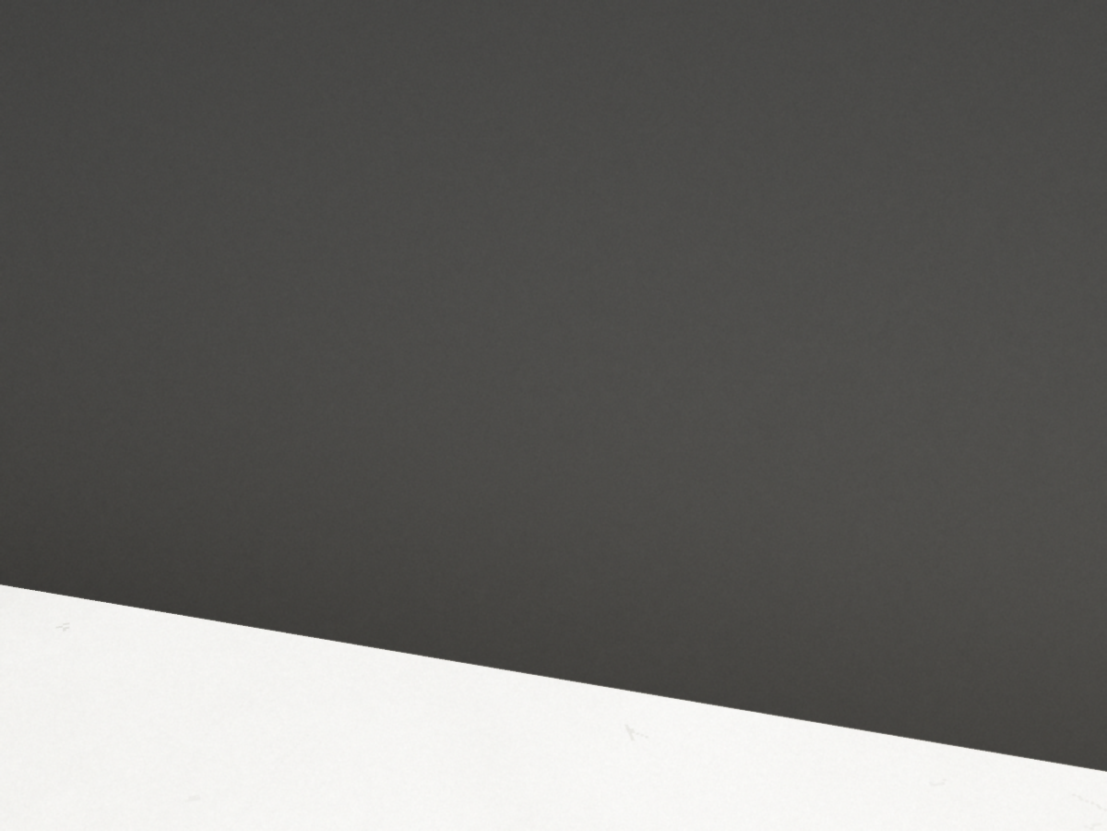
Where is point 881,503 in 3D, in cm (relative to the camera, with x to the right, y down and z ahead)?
(3.9, 1.0, 19.1)

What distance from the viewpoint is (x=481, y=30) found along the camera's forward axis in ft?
0.572

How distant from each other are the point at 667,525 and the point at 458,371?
0.032 m

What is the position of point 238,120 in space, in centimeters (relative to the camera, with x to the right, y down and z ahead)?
(-3.7, -3.4, 18.8)

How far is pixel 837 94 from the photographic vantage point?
0.549 ft

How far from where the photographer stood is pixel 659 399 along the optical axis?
0.192 m

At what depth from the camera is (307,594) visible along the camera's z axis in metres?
0.223

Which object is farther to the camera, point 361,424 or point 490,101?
point 361,424

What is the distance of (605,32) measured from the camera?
171 millimetres

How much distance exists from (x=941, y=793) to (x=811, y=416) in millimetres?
51

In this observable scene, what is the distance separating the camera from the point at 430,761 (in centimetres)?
20.5

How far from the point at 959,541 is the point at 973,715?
2.6 cm

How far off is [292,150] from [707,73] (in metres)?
0.050

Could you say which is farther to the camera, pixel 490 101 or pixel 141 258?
pixel 141 258

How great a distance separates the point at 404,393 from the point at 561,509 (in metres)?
0.024

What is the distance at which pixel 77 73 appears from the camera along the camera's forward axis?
0.625 feet

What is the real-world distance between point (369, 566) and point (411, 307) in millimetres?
41

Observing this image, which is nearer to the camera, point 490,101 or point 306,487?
point 490,101

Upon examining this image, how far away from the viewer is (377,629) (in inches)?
8.76

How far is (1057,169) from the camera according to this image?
6.51 inches

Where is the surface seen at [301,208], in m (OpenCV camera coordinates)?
(-0.030, -0.025, 0.192)
